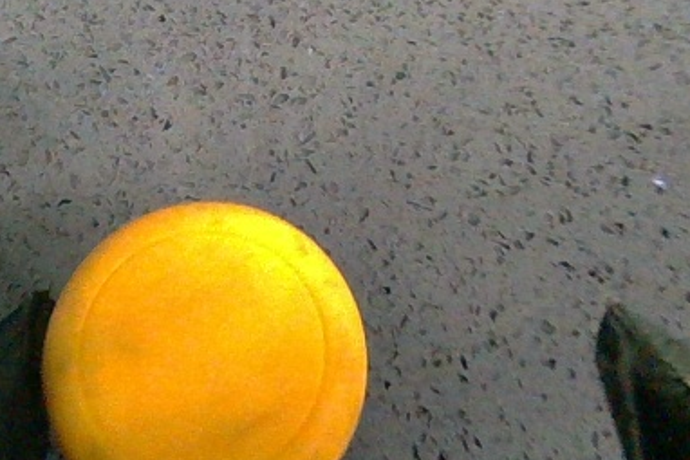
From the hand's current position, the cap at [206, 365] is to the left.
